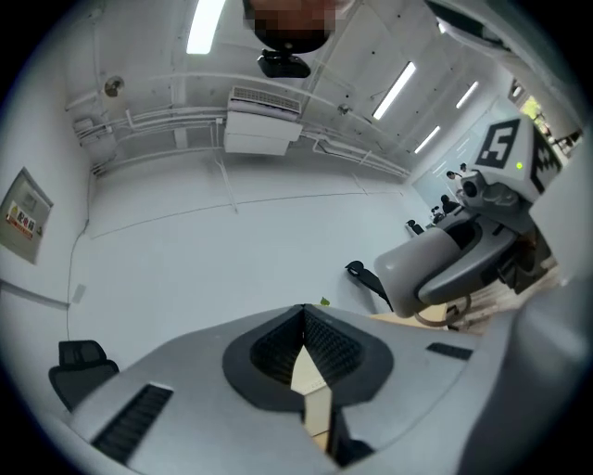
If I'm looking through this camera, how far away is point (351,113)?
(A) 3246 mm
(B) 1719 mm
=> B
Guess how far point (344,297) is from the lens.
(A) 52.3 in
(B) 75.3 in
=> A
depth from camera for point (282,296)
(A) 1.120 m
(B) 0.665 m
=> A
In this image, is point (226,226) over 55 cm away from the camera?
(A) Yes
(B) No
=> A
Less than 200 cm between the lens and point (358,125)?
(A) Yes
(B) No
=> B
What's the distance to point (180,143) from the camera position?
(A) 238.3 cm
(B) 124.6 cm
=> B
